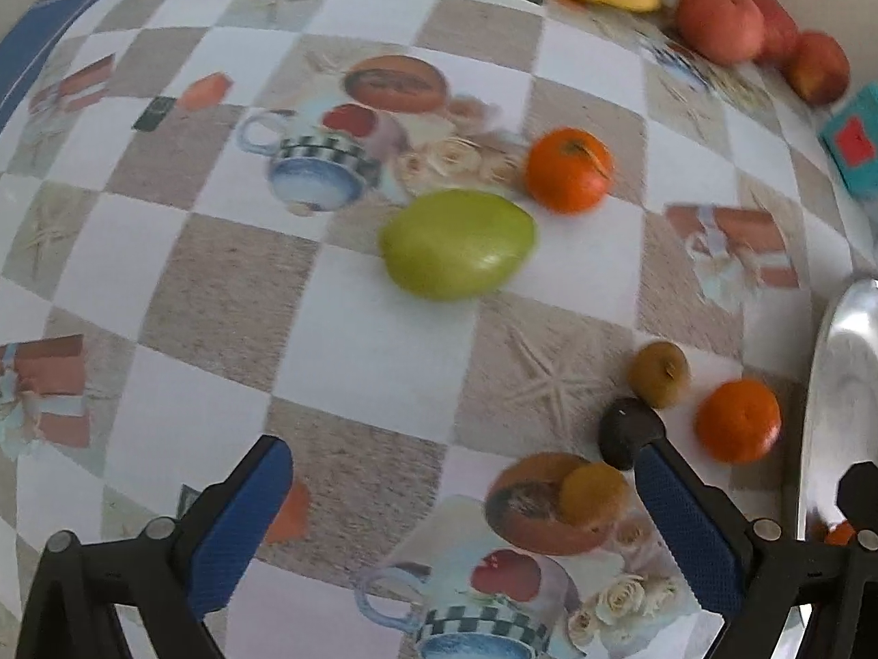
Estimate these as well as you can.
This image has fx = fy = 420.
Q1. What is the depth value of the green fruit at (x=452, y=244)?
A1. 12.9 centimetres

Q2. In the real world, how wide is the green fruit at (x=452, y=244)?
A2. 3.6 centimetres

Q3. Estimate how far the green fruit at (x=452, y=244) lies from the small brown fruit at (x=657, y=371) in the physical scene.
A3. 8.7 centimetres

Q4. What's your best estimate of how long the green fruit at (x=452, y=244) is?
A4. 5.3 centimetres

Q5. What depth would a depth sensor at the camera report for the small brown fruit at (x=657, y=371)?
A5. 14.2 centimetres

